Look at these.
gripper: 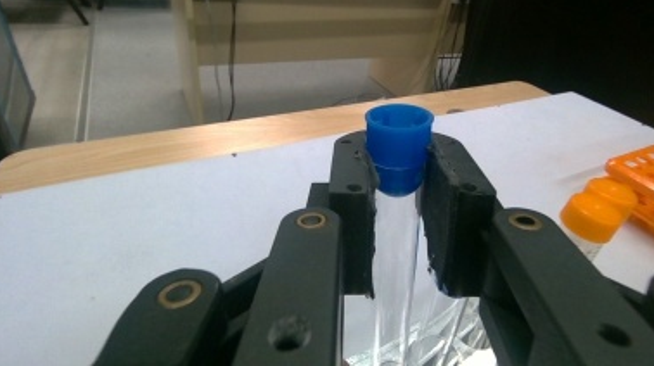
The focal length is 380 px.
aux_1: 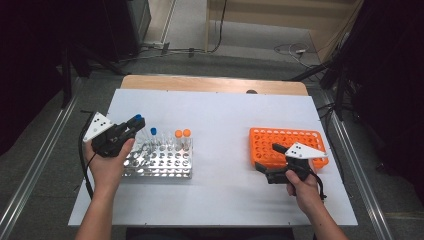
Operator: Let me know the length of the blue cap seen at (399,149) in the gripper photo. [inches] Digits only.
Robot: 1.0
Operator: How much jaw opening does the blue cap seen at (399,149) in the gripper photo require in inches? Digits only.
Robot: 0.6
